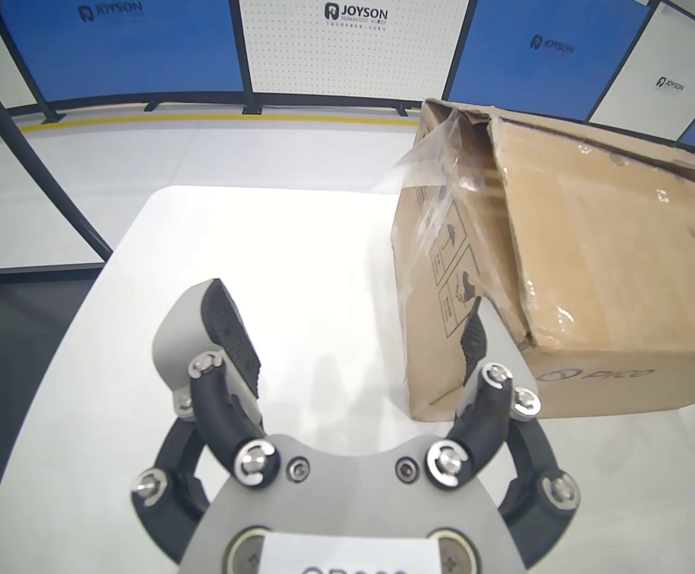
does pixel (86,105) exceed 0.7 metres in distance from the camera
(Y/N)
Y.

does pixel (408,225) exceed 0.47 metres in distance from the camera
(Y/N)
N.

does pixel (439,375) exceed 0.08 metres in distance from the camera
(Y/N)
Y.

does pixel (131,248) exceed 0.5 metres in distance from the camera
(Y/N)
N.

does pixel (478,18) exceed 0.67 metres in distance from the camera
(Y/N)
Y.

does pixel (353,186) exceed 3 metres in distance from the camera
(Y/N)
N.

